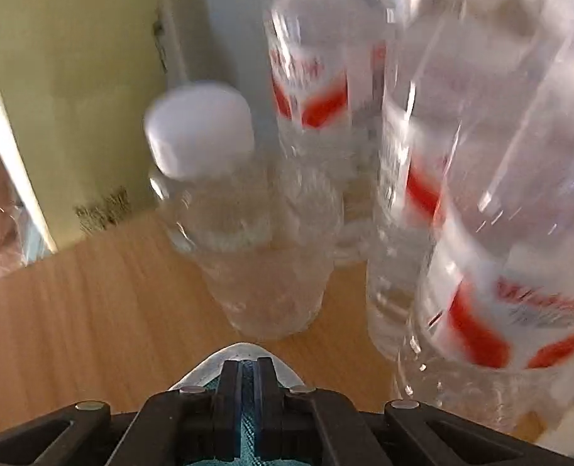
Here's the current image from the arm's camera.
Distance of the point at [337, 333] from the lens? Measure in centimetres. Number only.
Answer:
27.3
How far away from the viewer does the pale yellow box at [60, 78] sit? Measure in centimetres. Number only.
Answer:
28.4
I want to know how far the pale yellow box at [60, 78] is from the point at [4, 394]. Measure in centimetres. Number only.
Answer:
21.6
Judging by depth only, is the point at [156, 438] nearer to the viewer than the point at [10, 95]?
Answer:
Yes.
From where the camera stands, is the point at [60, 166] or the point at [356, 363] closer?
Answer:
point at [356, 363]
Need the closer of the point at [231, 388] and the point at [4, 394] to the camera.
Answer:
point at [231, 388]
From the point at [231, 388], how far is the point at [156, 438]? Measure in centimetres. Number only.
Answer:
3.1
